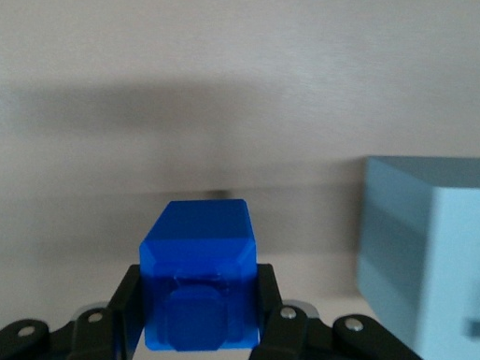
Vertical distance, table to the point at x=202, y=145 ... 0 mm.
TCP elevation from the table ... 80 mm.
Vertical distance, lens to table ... 227 mm.
